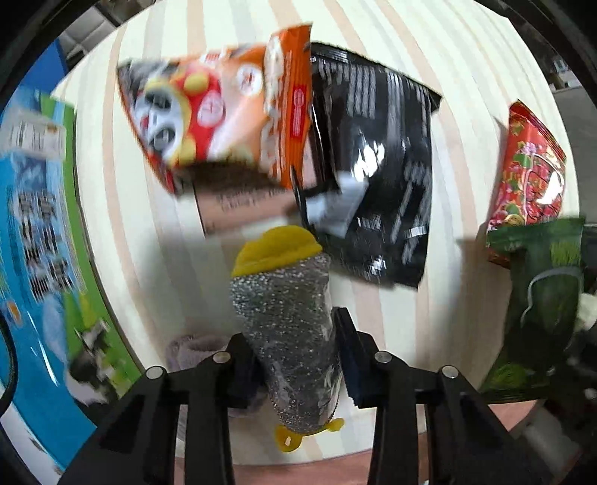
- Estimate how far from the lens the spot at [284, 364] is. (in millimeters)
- Approx. 77 millimeters.
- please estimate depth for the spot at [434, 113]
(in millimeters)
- Approx. 106 millimeters.
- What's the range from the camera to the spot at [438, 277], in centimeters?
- Approx. 12.4 centimeters.
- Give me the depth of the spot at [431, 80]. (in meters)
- Approx. 0.101 meters.
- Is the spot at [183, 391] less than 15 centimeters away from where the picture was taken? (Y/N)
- Y.
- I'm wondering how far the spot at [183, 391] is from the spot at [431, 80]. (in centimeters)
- Approx. 21.2 centimeters.
